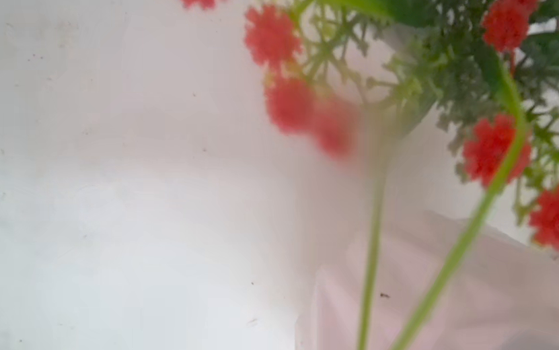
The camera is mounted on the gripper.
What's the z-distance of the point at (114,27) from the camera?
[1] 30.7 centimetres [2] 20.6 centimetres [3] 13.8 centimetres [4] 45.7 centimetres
[2] 20.6 centimetres
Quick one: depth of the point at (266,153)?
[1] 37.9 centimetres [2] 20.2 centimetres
[2] 20.2 centimetres
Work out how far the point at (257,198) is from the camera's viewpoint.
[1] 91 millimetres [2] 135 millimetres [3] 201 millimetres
[3] 201 millimetres
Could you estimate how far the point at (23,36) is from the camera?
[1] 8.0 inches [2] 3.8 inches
[1] 8.0 inches
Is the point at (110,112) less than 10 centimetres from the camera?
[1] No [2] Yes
[1] No
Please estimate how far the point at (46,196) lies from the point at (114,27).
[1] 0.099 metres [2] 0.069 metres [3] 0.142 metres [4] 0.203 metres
[2] 0.069 metres
